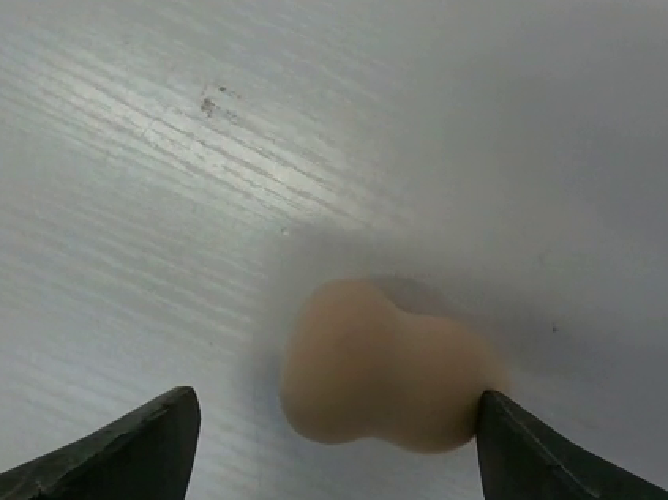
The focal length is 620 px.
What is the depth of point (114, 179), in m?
0.163
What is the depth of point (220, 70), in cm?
15.3
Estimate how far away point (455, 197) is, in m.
0.154
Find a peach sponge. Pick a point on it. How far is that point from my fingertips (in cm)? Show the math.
Where the fingertips would meet: at (333, 404), depth ≈ 14.9 cm
Peach sponge: at (384, 365), depth ≈ 13.9 cm
Ahead = object depth - fingertip depth = 13.9 - 14.9 = -1.0 cm
Right of the fingertips ≈ 1.2 cm
Down from the fingertips ≈ -1.0 cm
Straight-line distance = sqrt(ahead^2 + right^2 + down^2) = sqrt((-1.0)^2 + 1.2^2 + (-1.0)^2) = 1.9 cm
